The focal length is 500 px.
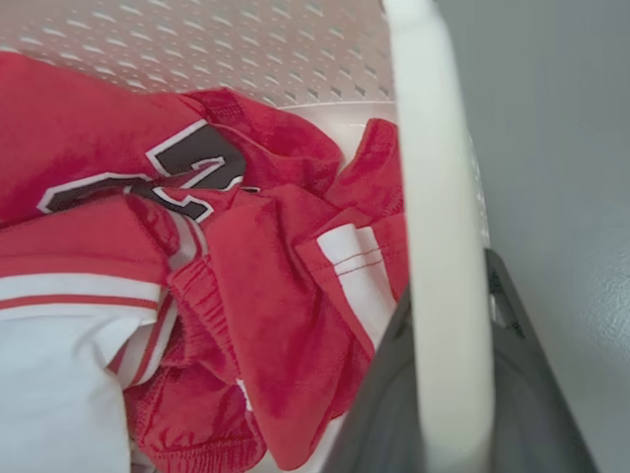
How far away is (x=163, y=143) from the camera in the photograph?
9.45 inches

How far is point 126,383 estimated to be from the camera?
0.787 ft

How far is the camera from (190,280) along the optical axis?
8.66 inches

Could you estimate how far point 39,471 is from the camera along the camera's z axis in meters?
0.24

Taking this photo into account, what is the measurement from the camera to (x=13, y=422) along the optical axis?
9.43 inches

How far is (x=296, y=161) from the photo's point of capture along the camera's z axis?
23.9 cm

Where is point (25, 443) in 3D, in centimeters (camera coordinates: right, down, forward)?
(-11.9, 8.7, 24.1)

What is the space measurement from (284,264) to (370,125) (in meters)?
0.07

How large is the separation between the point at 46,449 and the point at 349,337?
13.7 centimetres

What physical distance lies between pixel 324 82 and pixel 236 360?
0.12 metres

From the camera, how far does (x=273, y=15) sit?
182 mm

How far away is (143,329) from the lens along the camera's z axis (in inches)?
9.19

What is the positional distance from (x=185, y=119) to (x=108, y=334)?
97 millimetres

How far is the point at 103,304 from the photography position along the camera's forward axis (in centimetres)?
22.5

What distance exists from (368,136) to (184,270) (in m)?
0.10

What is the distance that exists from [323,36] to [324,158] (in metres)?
0.07

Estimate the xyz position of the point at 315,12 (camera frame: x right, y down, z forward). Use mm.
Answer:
(0, -77, 174)

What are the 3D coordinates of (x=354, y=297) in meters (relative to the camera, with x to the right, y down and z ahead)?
(0.016, 0.024, 0.200)
